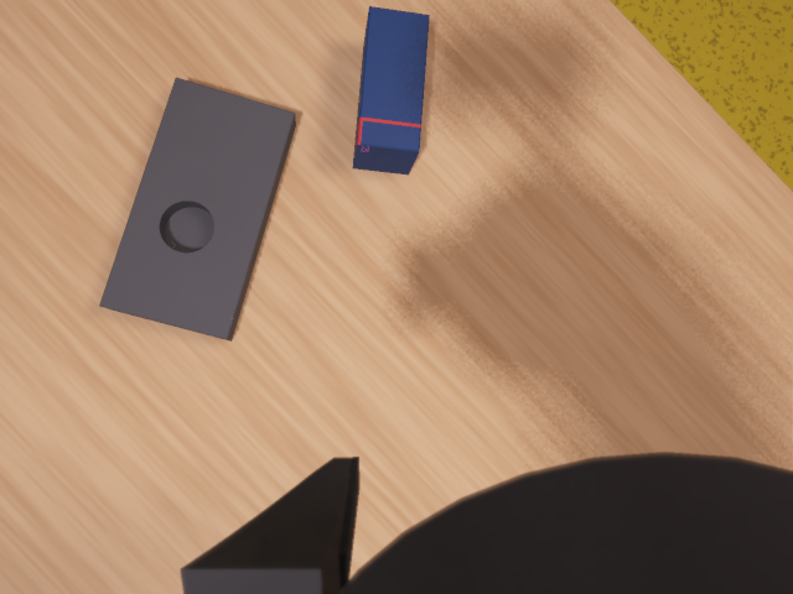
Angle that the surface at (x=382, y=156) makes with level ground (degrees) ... 90 degrees
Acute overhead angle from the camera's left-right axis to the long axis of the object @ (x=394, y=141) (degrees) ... 86 degrees
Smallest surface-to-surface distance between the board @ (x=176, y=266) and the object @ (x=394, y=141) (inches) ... 1.2 in
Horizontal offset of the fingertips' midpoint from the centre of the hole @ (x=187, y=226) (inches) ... 5.3 in
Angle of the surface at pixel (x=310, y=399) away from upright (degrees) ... 90 degrees
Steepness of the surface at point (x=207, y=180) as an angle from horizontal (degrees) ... 0 degrees
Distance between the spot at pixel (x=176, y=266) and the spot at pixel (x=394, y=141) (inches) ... 4.5 in
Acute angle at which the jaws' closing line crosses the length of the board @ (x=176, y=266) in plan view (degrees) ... 75 degrees
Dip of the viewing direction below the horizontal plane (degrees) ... 80 degrees
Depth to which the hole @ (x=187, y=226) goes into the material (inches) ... 0.4 in
